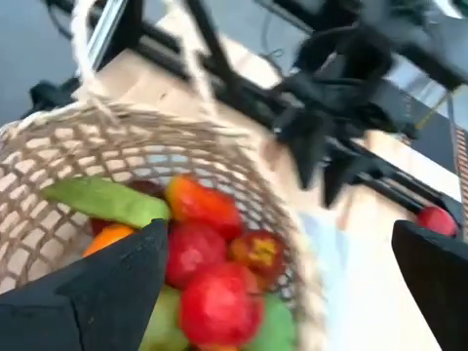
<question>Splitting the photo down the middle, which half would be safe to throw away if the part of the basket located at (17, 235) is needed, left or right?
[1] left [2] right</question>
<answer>2</answer>
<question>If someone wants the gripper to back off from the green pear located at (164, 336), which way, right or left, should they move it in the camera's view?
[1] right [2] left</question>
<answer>1</answer>
